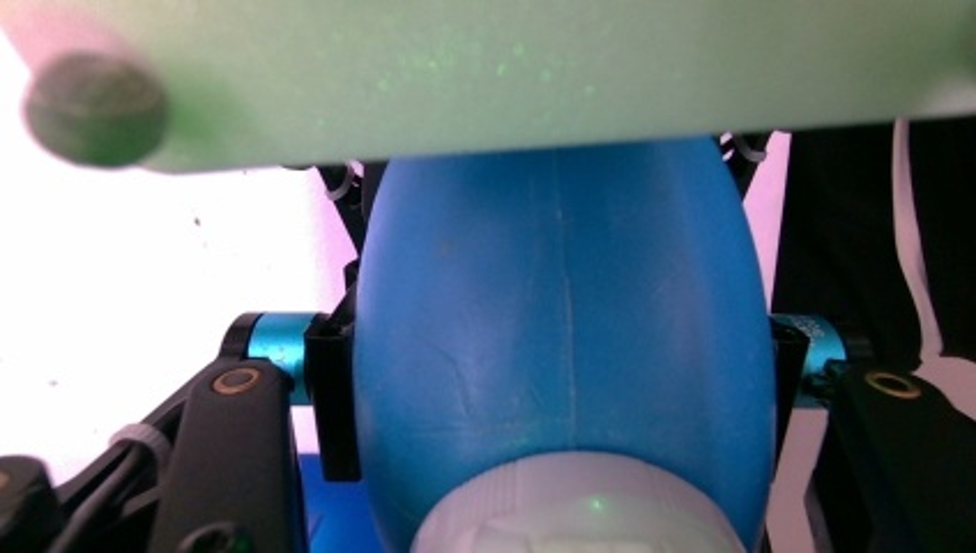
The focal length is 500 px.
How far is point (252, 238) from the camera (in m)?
0.259
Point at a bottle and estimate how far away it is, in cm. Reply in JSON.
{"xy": [562, 332], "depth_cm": 6.2}
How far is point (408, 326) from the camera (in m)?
0.065
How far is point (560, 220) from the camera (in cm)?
6.5
